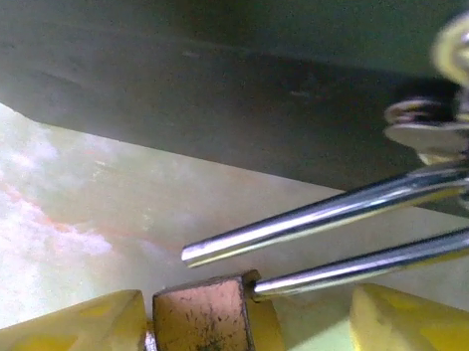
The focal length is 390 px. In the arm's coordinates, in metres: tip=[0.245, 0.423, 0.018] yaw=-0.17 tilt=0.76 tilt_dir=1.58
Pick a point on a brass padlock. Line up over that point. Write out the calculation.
Brass padlock: pixel (218, 338)
Going straight down, the gripper lands at: (248, 306)
Gap right in the picture: about -0.004 m
Gap up in the picture: about -0.006 m
Picture right, in the arm's axes = (cos(yaw), sin(yaw)) = (cos(-0.17), sin(-0.17)) = (0.986, -0.169)
Picture up, in the arm's axes = (-sin(yaw), cos(yaw)) = (0.169, 0.986)
Move = gap right * picture right + gap up * picture up = -0.004 * (0.986, -0.169) + (-0.006) * (0.169, 0.986) = (-0.005, -0.005) m
Goal = tip + move = (0.245, 0.423) + (-0.005, -0.005) = (0.240, 0.418) m
Length of the move = sqrt((-0.005)^2 + (-0.005)^2) = 0.007 m
Lined up to begin with (within 0.02 m)? 0.007 < 0.02, so yes
